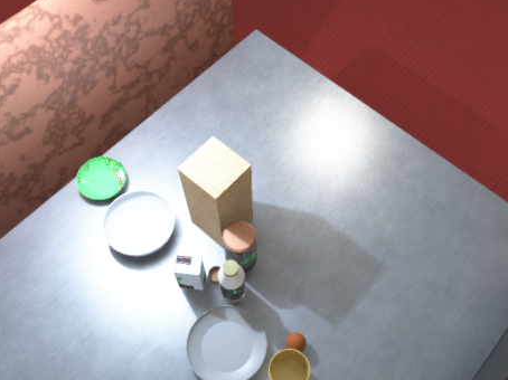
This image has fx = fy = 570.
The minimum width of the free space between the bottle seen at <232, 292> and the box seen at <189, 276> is 36mm.
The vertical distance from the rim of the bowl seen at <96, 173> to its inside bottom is 24mm.
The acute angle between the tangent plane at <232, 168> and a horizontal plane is 0 degrees.
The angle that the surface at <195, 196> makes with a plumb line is 0 degrees.
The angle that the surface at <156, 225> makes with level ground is 0 degrees.
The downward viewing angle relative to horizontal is 62 degrees.
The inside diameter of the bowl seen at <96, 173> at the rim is 105mm.
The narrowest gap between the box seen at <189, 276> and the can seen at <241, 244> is 46mm.
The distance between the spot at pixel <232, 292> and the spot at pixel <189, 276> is 88mm.
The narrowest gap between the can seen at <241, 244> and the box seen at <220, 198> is 10mm.
